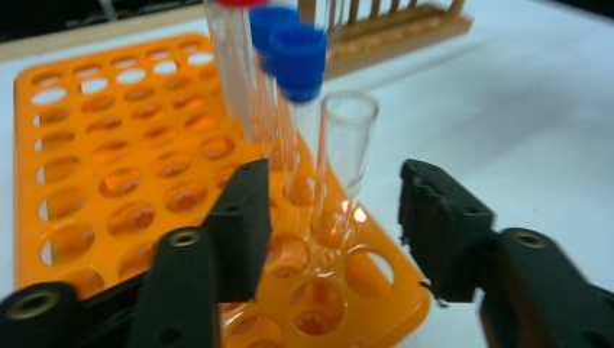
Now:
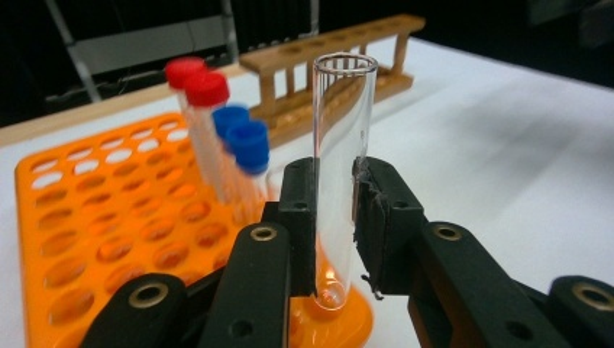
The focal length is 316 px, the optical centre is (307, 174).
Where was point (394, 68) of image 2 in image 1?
[451, 9]
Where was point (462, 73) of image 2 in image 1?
[530, 21]
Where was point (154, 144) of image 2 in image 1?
[172, 67]
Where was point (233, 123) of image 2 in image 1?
[278, 26]
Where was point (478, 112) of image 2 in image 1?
[547, 68]
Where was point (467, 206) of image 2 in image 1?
[528, 175]
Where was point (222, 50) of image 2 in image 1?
out of view
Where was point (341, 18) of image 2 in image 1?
out of view
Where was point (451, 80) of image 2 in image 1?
[515, 29]
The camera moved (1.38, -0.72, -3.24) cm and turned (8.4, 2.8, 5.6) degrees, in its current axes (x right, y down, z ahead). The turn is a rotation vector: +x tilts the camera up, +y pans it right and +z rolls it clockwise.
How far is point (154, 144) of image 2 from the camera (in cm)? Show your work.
In image 1: (172, 67)
Lens distortion: small
Without the rotation = (172, 67) rotated by (-8.4, -2.8, -5.6) degrees = (151, 129)
Parallax in y = 129 - 144 = -15 px
Pixels from centre = 129 - 174 = -45 px
Depth = (focal length * move down - pixels from centre * move ahead) / parallax = (316 * (-0.72) - (-45) * (-3.24)) / (-15) = (-227.52 - 145.8) / (-15) = -373.32 / (-15) = 24.9 cm
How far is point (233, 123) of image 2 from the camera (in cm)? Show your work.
In image 1: (278, 26)
Lens distortion: small
Without the rotation = (278, 26) rotated by (-8.4, -2.8, -5.6) degrees = (253, 82)
Parallax in y = 82 - 123 = -41 px
Pixels from centre = 82 - 174 = -92 px
Depth = (focal length * move down - pixels from centre * move ahead) / parallax = (316 * (-0.72) - (-92) * (-3.24)) / (-41) = (-227.52 - 298.08) / (-41) = -525.6 / (-41) = 12.8 cm
